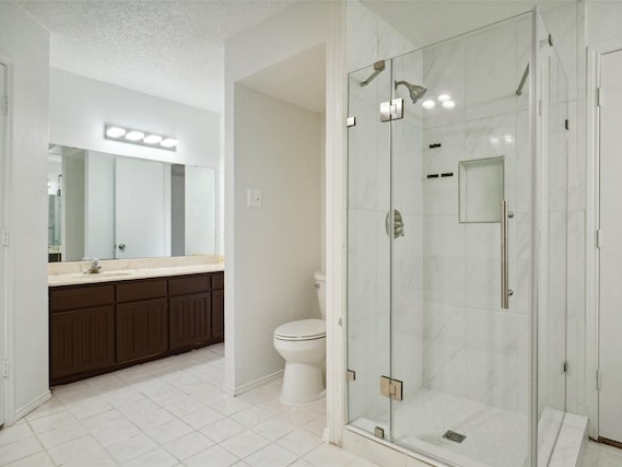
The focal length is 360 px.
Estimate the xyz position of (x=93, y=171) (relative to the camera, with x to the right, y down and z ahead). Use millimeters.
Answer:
(-2017, -580, 3395)

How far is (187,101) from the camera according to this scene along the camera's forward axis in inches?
153

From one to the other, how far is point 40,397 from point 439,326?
263 centimetres

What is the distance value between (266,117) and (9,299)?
6.55 ft

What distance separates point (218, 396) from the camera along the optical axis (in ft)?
8.20

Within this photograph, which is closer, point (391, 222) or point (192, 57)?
point (391, 222)

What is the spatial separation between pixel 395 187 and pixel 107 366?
2.59m

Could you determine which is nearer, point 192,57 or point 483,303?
point 483,303

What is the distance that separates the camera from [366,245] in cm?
200

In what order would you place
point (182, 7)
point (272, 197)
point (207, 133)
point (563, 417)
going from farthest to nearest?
point (207, 133) > point (272, 197) > point (182, 7) > point (563, 417)

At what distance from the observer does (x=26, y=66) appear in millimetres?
2338

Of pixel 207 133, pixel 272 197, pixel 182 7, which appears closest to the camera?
pixel 182 7

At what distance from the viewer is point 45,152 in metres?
2.49

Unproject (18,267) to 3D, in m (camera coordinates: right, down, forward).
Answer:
(-1.79, 0.21, 2.25)

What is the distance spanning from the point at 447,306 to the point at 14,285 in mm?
2649

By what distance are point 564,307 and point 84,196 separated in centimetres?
374

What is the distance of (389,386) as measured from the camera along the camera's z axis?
1.88m

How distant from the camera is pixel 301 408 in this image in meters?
2.32

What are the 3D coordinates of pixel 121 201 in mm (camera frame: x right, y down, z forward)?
(-1834, -309, 3545)

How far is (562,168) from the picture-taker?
180 centimetres

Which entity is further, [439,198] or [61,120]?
[61,120]

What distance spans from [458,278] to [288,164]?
153 cm

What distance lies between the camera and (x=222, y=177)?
428 centimetres
